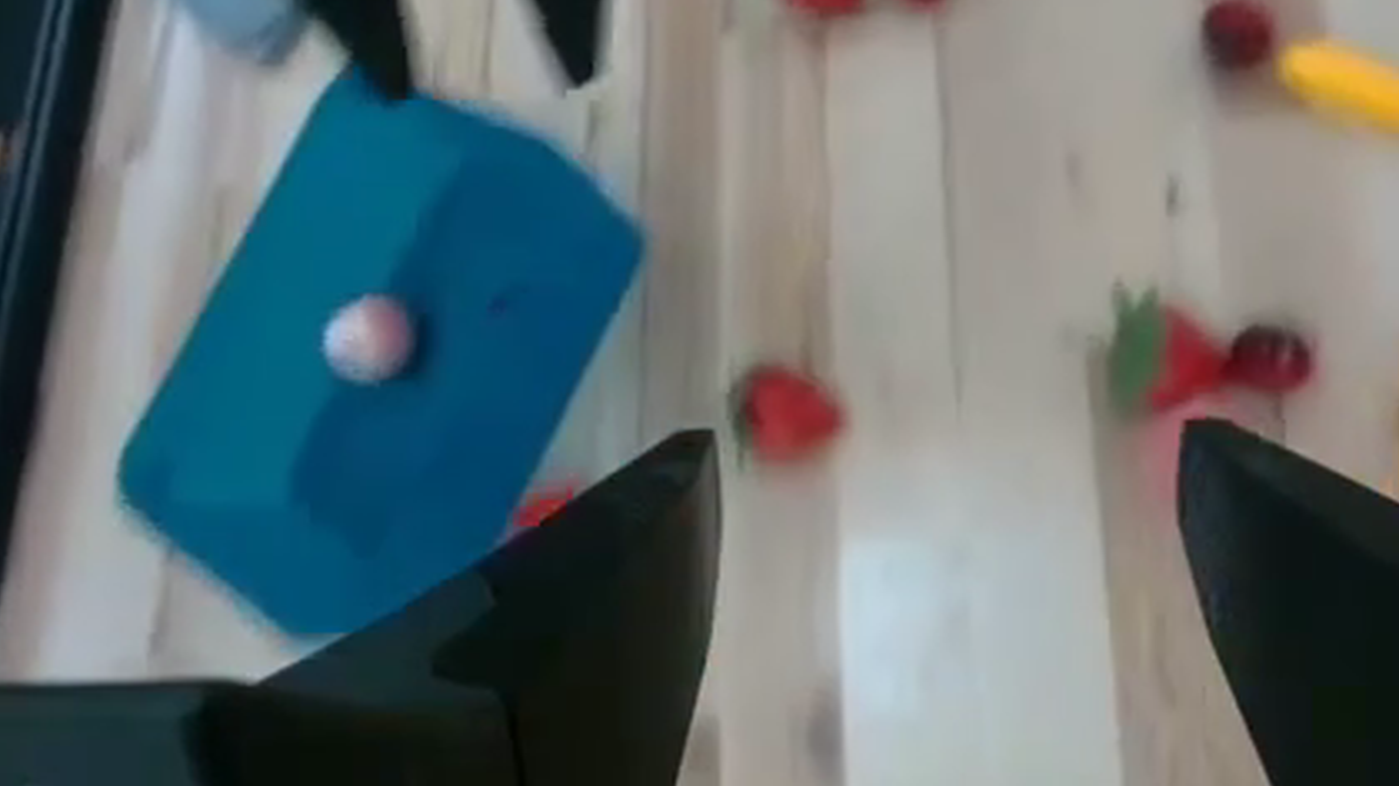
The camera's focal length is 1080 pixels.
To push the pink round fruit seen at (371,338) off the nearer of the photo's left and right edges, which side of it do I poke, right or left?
Right.
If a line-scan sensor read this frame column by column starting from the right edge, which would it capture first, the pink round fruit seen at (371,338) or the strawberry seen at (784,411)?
The strawberry.
